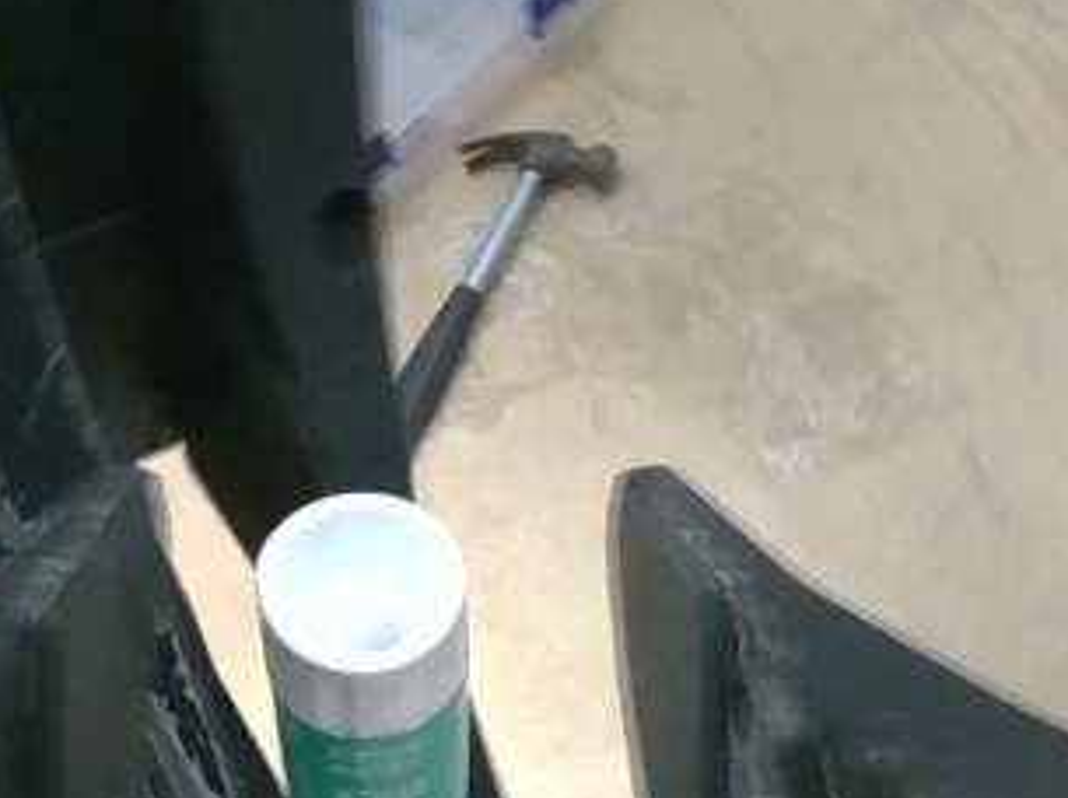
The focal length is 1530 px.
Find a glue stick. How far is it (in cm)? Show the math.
Location: (362, 558)
Endpoints: (285, 752), (467, 744)
Apparent size = sqrt((467 - 285)**2 + (752 - 744)**2) = 182 px
Physical size ~ 1.8 cm
Depth = focal length * physical size / apparent size = 1530 * 1.8 / 182 = 15.1 cm
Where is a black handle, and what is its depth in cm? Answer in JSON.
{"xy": [435, 358], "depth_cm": 59.7}
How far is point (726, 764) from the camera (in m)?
0.122
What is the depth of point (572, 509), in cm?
55.6
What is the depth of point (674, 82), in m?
0.676
